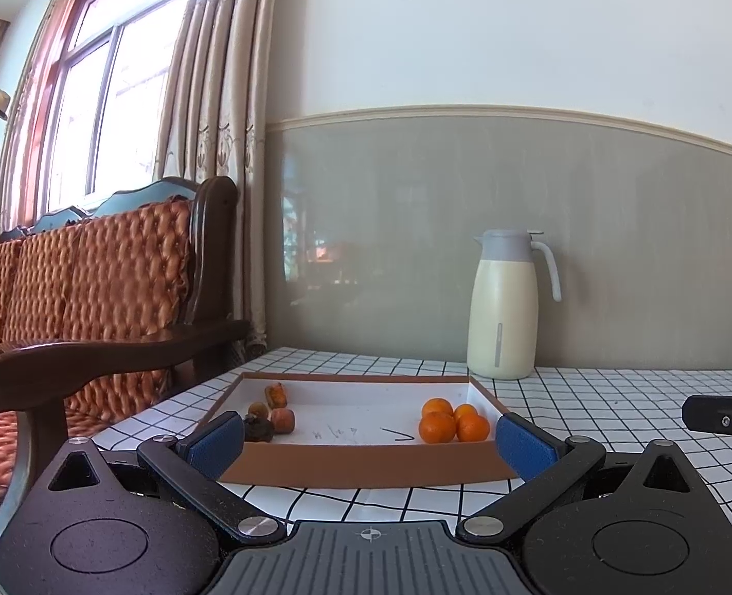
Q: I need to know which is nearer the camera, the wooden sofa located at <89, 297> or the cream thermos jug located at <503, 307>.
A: Should be the cream thermos jug.
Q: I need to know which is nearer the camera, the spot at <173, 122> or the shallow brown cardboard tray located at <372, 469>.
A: Should be the shallow brown cardboard tray located at <372, 469>.
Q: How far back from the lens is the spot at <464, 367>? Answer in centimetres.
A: 74.1 centimetres from the camera.
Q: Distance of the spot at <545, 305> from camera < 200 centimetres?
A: yes
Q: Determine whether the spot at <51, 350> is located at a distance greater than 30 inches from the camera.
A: no
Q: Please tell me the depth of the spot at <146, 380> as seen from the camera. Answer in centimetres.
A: It's roughly 71.2 centimetres from the lens.
